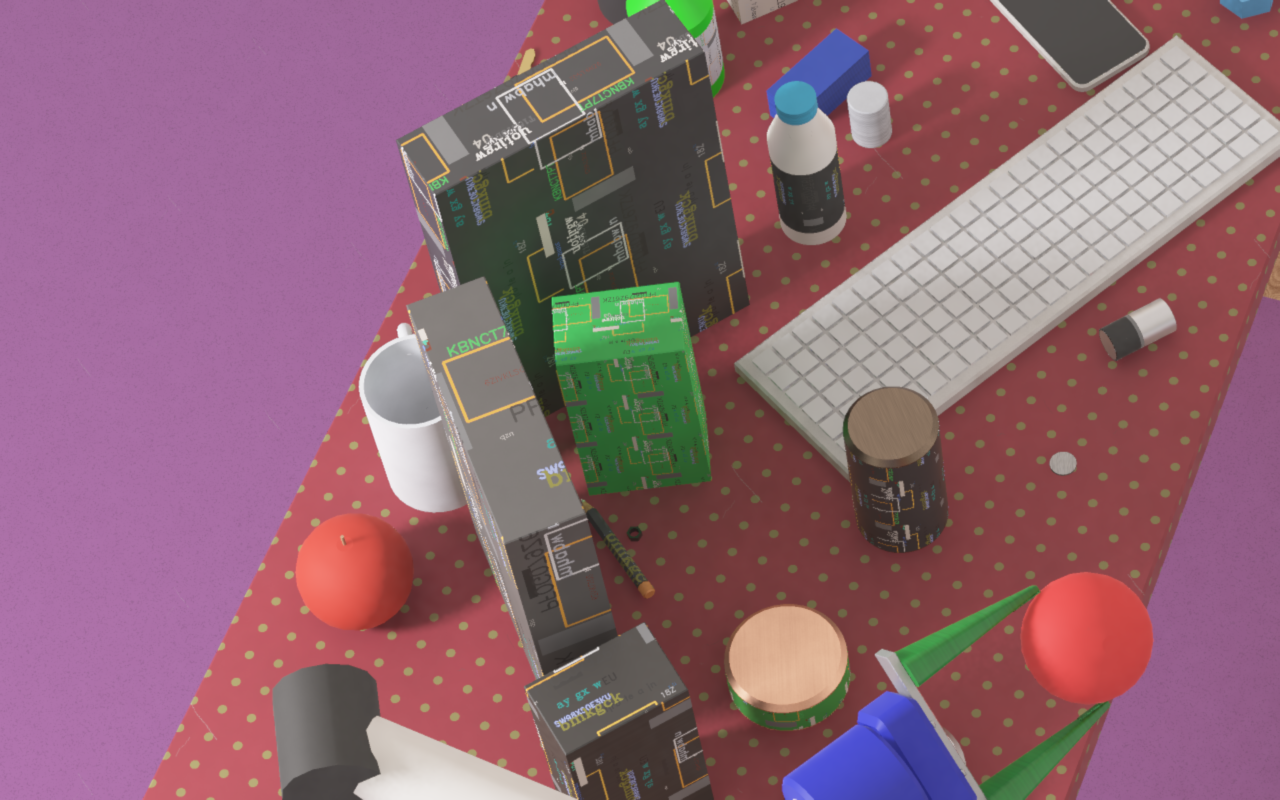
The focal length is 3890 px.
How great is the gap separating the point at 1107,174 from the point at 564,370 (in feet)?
1.55

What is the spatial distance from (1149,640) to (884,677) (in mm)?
466

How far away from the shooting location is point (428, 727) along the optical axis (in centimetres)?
270.9

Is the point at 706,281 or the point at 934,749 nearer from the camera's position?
the point at 934,749

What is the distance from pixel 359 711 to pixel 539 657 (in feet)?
1.18

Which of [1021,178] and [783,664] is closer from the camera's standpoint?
[783,664]

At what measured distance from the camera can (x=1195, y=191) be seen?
2854mm

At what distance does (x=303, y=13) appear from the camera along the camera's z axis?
423.1cm

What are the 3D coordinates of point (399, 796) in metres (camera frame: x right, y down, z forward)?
(-0.136, 0.225, 2.204)

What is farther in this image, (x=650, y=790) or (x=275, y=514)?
(x=275, y=514)

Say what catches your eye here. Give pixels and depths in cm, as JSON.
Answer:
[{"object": "can", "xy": [896, 469], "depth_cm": 264.0}, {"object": "battery", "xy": [1137, 329], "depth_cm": 278.6}]

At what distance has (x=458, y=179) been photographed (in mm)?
2582

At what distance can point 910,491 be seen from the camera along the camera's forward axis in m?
2.67

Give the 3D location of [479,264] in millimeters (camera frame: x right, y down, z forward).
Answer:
(-110, -93, 2659)

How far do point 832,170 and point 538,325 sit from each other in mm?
255

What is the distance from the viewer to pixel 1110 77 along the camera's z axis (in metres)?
2.94

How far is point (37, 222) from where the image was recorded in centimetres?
412.1

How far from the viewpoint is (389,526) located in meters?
2.73
